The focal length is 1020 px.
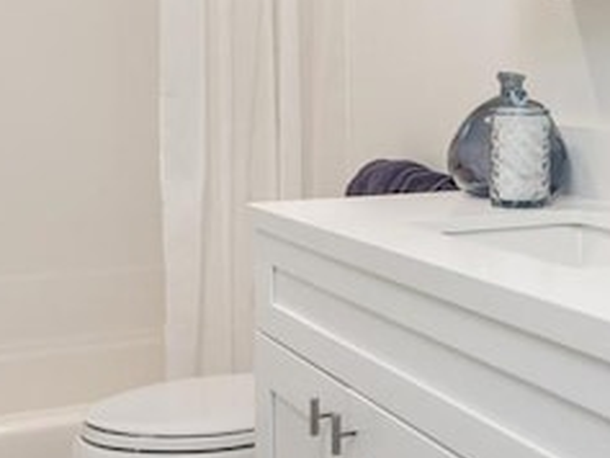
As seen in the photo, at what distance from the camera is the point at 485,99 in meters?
2.18

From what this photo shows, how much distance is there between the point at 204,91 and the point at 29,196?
0.94 meters

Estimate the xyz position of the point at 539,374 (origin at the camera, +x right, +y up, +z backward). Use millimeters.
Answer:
(229, -142, -994)

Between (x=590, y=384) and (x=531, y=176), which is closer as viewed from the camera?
(x=590, y=384)

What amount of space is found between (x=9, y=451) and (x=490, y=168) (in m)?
1.30

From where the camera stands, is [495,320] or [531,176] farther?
[531,176]

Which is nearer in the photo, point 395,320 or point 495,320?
point 495,320

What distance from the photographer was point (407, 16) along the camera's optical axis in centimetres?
247

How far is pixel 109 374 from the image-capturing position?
327cm

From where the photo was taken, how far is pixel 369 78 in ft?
8.80

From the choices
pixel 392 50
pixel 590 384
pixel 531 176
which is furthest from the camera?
pixel 392 50

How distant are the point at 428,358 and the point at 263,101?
1.47 metres

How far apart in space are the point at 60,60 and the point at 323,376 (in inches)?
78.3

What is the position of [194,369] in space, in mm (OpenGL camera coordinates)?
(-259, -335, -2603)

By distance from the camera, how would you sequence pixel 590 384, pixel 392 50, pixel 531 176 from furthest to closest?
pixel 392 50
pixel 531 176
pixel 590 384

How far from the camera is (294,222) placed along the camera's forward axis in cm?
160

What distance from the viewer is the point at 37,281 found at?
327cm

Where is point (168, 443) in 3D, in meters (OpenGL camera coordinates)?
(-0.24, -0.39, -2.00)

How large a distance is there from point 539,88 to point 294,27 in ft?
2.70

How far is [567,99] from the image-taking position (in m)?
1.90

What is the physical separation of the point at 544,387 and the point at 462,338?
0.55ft

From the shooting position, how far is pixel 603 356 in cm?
87

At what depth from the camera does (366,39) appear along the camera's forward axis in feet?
8.79
